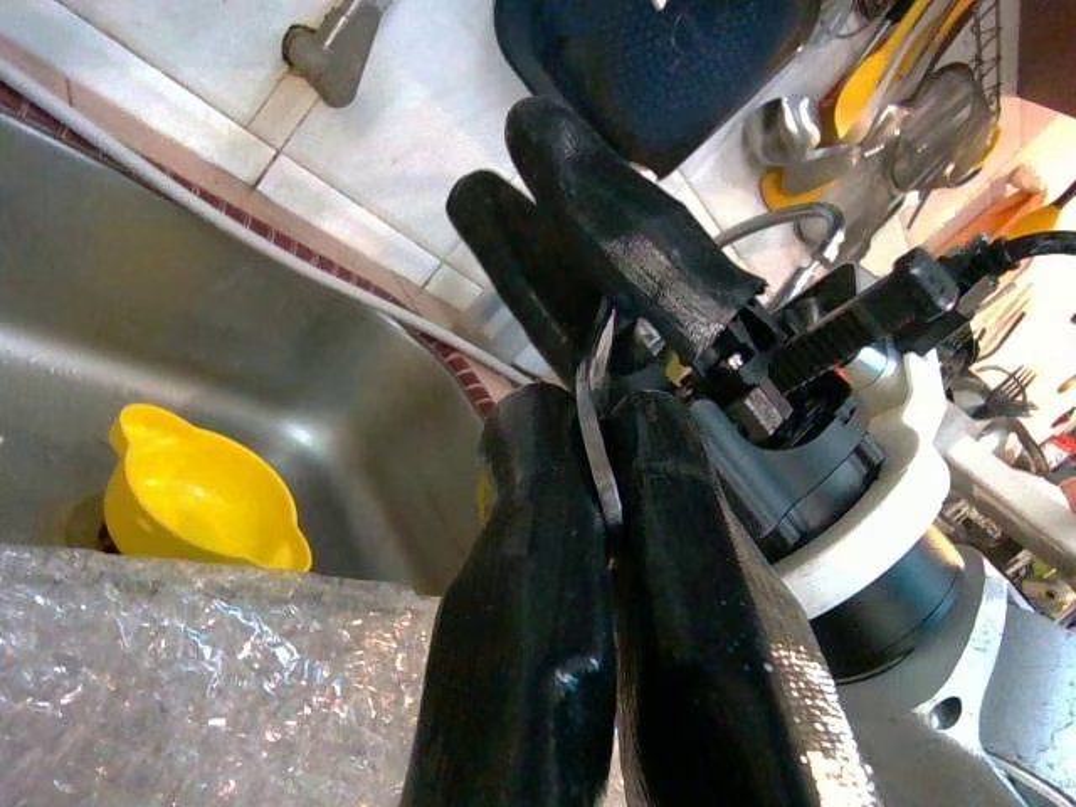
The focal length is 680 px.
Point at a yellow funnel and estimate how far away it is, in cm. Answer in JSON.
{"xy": [194, 495], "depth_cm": 43.8}
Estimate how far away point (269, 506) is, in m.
0.44
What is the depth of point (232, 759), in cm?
14.9
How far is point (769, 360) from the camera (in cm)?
13.2
